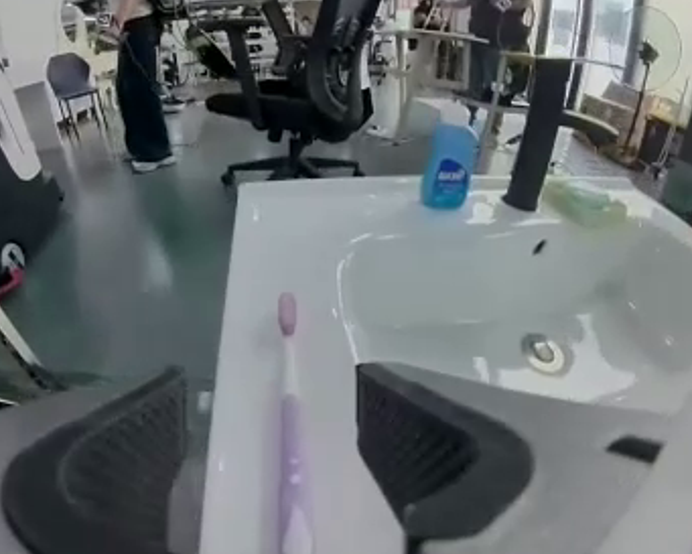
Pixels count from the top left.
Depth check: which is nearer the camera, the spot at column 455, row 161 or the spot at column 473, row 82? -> The spot at column 455, row 161.
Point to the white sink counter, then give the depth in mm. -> column 258, row 244, 265 millimeters
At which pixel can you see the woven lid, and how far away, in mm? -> Not visible.
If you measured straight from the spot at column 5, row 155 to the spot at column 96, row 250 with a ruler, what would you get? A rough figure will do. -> 517 millimeters.
